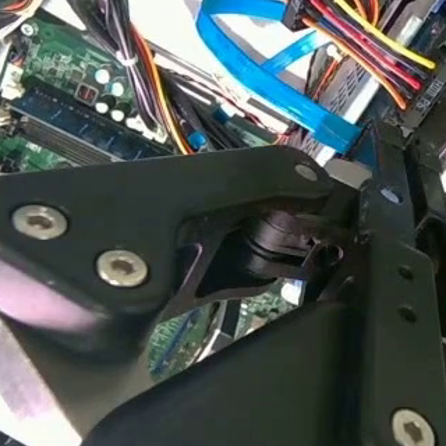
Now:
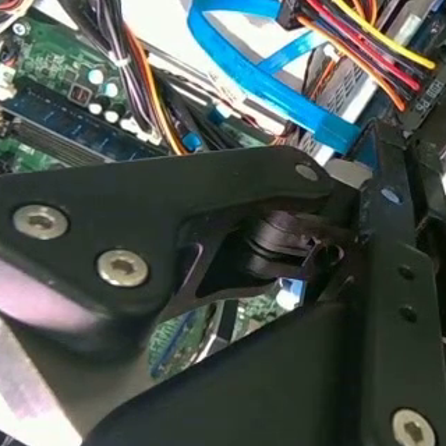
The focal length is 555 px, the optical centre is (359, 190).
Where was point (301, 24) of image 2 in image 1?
[305, 25]
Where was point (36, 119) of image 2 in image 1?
[44, 117]
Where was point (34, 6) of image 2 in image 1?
[42, 7]
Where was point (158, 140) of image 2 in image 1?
[163, 138]
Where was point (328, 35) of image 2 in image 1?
[331, 36]
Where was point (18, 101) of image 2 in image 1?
[26, 100]
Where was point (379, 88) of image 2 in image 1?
[381, 87]
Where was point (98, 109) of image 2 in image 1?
[104, 108]
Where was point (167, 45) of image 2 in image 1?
[173, 45]
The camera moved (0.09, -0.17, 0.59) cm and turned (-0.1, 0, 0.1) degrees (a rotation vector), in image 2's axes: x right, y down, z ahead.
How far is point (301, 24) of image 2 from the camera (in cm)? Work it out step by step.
Same point in image 1: (305, 25)
Lens distortion: small
Corrected for the turn = (305, 25) rotated by (0.1, 0, -0.1) degrees = (305, 24)
Disparity in x = 305 − 301 = 4 px, too small to triangulate
Estimated depth ≈ 17.1 cm
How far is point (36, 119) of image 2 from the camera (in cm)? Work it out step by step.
Same point in image 1: (44, 117)
Lens distortion: small
Corrected for the turn = (44, 117) rotated by (0.1, 0, -0.1) degrees = (44, 117)
Disparity in x = 44 − 36 = 8 px, too small to triangulate
Estimated depth ≈ 28.4 cm
